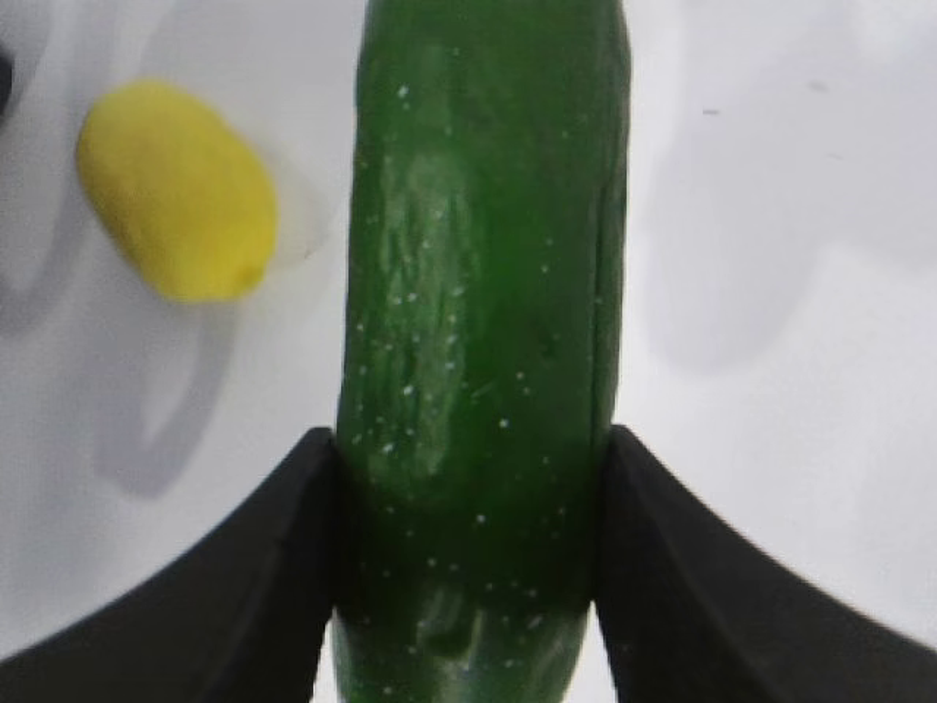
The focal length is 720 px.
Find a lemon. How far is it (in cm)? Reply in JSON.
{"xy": [180, 191], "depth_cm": 21.4}
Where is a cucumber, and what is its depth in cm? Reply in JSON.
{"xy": [483, 308], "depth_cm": 9.7}
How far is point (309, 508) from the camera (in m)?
0.09
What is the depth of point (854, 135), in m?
0.23
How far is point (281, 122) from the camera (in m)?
0.25
